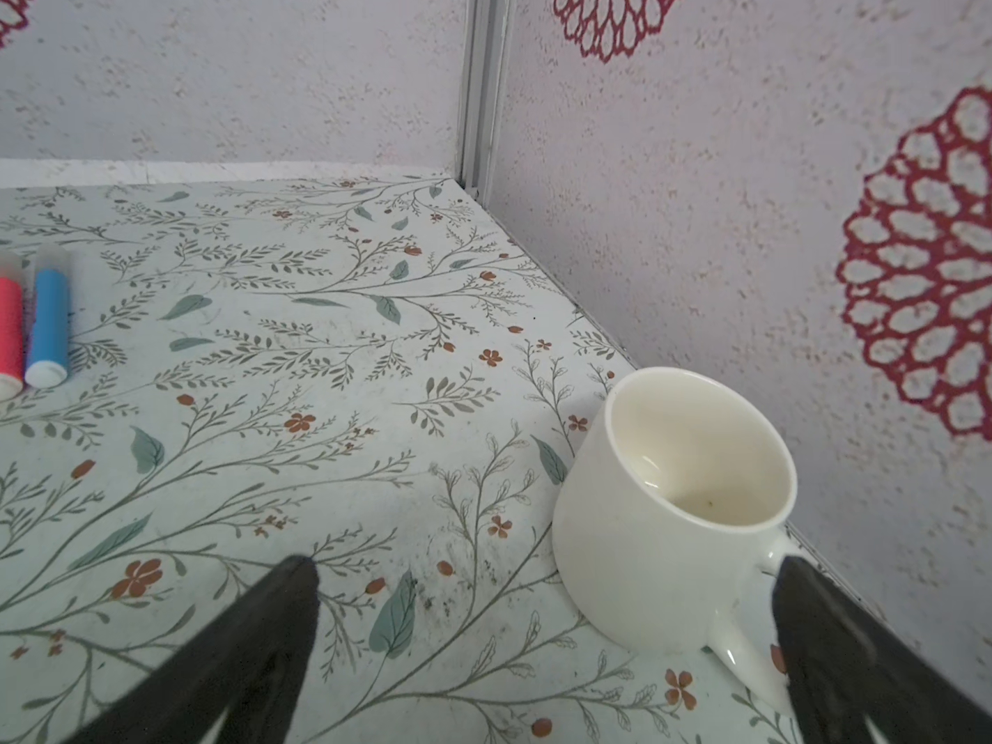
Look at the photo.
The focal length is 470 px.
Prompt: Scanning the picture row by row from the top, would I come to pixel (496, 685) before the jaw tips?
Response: No.

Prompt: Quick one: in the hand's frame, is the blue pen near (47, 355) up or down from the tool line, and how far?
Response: It's 1.7 in down.

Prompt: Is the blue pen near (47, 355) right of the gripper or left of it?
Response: Looks like left.

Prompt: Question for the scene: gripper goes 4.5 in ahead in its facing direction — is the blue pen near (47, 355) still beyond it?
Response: Yes

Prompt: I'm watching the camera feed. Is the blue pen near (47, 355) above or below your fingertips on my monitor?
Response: The blue pen near (47, 355) appears above the fingertips in the photo.

